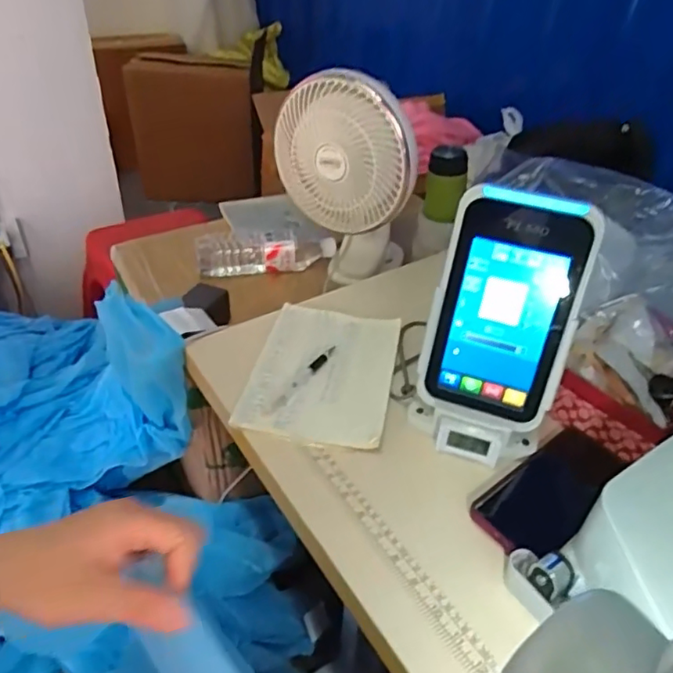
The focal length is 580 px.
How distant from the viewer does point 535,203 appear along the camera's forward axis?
19.90 inches

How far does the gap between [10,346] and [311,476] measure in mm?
742

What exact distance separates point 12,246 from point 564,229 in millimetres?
1262

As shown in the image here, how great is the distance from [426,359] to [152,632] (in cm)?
36.2

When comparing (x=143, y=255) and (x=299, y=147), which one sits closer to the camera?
(x=299, y=147)

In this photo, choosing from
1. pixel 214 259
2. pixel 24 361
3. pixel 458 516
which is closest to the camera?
pixel 458 516

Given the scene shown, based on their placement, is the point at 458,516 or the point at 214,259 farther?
the point at 214,259

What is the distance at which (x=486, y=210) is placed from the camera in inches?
20.82

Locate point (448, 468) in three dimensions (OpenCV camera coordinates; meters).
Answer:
(0.112, 0.132, 0.578)

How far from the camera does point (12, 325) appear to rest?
1120 mm

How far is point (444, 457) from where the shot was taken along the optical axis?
582 millimetres

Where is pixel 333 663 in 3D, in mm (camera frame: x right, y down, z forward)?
(-5, 576, 1021)

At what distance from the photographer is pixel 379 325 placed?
0.737 meters

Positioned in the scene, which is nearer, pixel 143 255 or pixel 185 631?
pixel 185 631

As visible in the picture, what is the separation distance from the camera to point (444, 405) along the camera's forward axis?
59.6cm

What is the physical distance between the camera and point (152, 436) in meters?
0.859

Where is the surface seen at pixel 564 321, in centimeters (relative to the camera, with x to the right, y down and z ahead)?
(20.9, -1.4, 53.1)

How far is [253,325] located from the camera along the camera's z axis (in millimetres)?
754

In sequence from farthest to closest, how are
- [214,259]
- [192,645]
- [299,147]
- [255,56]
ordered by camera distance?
[255,56] → [214,259] → [299,147] → [192,645]

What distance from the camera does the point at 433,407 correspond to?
60.5 centimetres

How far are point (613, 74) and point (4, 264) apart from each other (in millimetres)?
1564

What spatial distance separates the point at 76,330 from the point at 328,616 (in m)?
0.739

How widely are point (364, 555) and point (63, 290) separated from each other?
139.8 centimetres
